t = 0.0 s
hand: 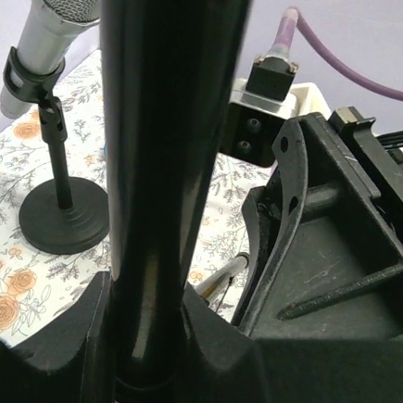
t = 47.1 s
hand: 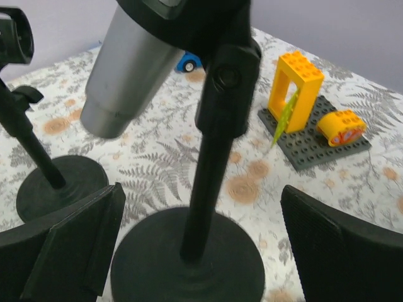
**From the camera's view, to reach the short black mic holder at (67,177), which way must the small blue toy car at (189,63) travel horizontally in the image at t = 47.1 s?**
left

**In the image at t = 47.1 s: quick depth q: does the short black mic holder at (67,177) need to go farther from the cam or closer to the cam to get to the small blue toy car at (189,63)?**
farther

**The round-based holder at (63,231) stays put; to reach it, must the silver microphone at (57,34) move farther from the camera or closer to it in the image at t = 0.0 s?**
farther

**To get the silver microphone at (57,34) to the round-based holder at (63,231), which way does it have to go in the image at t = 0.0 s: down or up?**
down

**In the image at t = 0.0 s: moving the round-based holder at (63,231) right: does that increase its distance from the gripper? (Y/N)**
N

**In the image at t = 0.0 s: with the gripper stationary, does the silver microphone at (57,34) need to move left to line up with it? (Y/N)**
N

